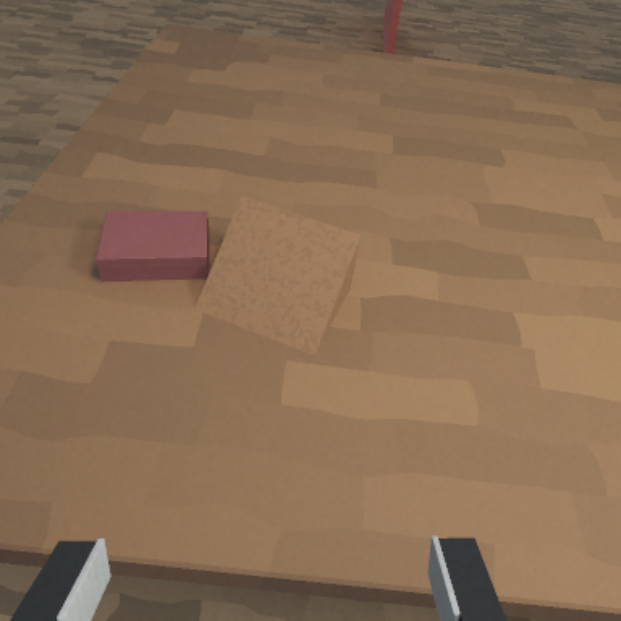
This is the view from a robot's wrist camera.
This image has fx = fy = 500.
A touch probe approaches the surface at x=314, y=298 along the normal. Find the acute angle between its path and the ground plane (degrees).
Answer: 54
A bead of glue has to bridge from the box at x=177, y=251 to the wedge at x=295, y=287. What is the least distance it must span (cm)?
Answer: 0.7
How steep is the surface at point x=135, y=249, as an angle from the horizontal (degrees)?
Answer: 2
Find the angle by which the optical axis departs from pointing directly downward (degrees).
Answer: 43
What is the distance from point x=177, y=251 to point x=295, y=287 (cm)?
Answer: 9.1
